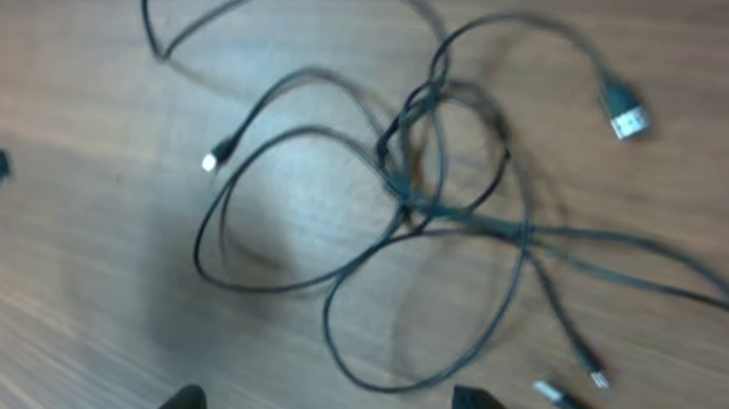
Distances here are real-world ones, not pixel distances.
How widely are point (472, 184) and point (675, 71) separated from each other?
4.81 inches

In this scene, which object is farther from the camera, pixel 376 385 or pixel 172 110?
pixel 172 110

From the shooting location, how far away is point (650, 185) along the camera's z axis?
1.009ft

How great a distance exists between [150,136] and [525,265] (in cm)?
31.0

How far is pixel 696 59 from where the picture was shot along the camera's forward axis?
0.309 meters

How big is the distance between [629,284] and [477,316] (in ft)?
0.268

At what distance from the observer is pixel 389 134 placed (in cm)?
37.3

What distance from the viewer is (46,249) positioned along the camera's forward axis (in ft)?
1.610

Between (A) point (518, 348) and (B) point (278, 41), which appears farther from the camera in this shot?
(B) point (278, 41)

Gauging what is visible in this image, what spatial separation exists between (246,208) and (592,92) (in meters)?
0.238

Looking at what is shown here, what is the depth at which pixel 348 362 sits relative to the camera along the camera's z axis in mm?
359

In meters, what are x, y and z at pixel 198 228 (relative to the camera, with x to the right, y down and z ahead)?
(-0.125, 0.018, 0.425)

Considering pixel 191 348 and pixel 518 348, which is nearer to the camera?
pixel 518 348

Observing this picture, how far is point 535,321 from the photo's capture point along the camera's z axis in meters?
0.319

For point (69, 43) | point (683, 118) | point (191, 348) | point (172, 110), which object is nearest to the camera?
point (683, 118)

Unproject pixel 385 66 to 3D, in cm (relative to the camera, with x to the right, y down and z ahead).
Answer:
(1.4, -9.2, 38.4)

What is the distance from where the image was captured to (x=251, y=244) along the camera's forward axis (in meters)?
0.403

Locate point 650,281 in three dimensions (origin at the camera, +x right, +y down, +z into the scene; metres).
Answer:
(0.147, 0.039, 0.300)

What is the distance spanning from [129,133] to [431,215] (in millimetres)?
274

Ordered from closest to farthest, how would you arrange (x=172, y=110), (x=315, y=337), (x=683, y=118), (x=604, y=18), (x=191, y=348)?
(x=683, y=118), (x=604, y=18), (x=315, y=337), (x=191, y=348), (x=172, y=110)

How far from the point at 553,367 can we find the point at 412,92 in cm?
18.5

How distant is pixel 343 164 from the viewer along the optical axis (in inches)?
15.11

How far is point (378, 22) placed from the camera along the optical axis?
15.40 inches
